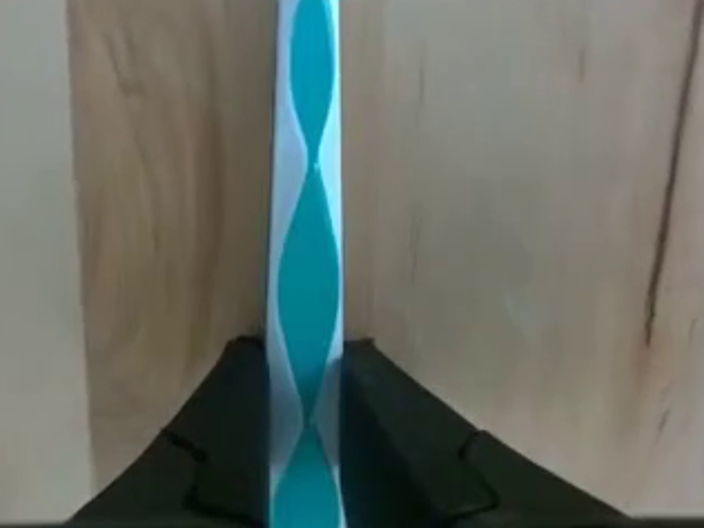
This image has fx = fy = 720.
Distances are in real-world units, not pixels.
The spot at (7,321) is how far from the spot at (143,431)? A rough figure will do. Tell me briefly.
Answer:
Estimated: 1 inch.
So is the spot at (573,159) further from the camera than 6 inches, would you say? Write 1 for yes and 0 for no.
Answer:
0
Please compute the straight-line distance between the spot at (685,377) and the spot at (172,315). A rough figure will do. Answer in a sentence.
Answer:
I'd say 3 inches.
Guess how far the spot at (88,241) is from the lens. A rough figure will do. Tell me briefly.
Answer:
Roughly 4 inches.
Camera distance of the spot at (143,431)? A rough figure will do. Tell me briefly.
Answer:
4 inches from the camera.
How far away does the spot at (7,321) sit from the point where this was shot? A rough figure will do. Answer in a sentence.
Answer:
It's about 4 inches away.
